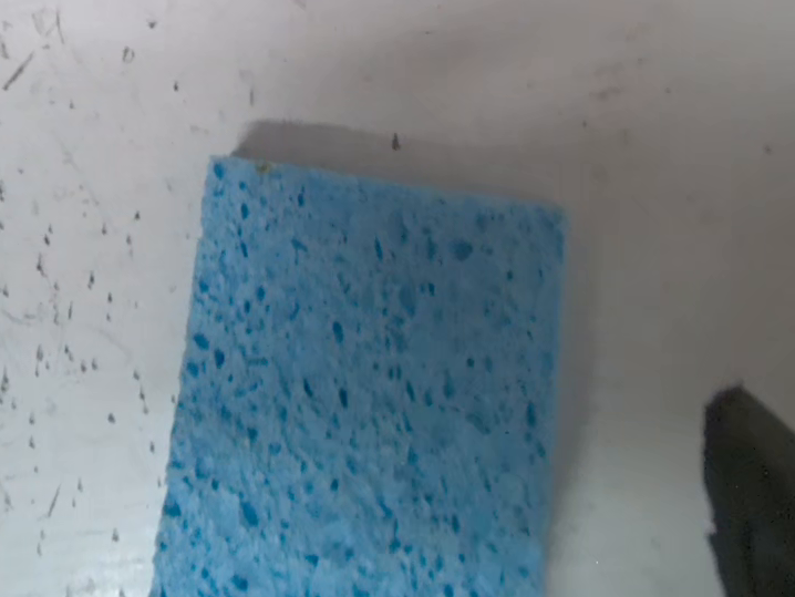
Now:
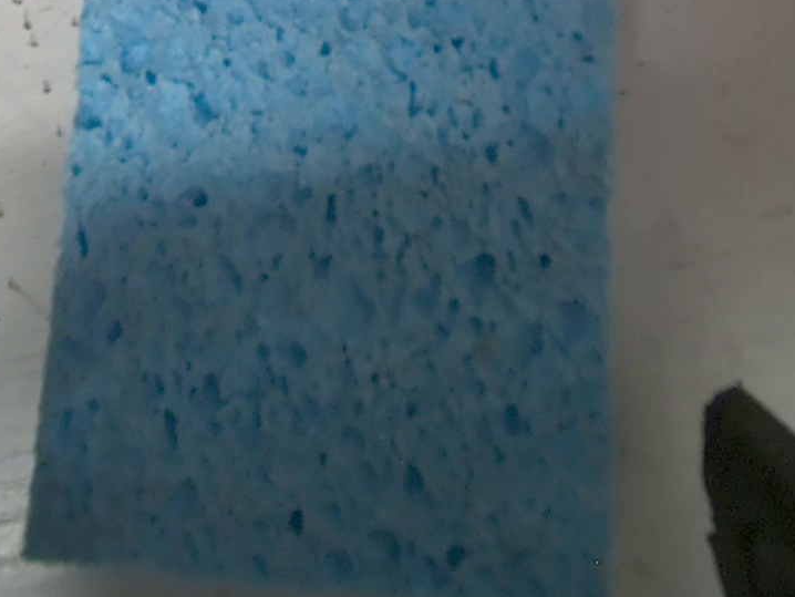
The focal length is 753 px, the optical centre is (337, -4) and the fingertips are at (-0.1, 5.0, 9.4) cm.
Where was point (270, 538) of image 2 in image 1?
out of view
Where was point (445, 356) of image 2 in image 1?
out of view
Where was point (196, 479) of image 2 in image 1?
out of view
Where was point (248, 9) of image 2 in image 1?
[283, 442]
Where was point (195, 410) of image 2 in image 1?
out of view
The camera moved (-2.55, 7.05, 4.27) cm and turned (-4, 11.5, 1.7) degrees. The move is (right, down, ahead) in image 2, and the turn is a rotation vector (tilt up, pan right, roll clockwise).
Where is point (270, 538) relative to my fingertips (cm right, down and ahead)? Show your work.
In image 1: out of view, so can't triangulate
Depth ~ 9.5 cm
Right of the camera ~ -0.9 cm
Down from the camera ~ 6.5 cm
Offset = (right, down, depth) - fingertips = (-0.9, 6.5, 9.5) - (-0.1, 5.0, 9.4) = (-0.8, 1.5, 0.1) cm
Would the fingertips close on that exact spot? maybe
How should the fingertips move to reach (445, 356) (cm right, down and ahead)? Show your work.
In image 1: out of view, so can't triangulate
Depth ~ 9.7 cm
Right of the camera ~ 1.4 cm
Down from the camera ~ 4.3 cm
Offset = (right, down, depth) - fingertips = (1.4, 4.3, 9.7) - (-0.1, 5.0, 9.4) = (1.5, -0.7, 0.3) cm
Would the fingertips close on that exact spot? maybe
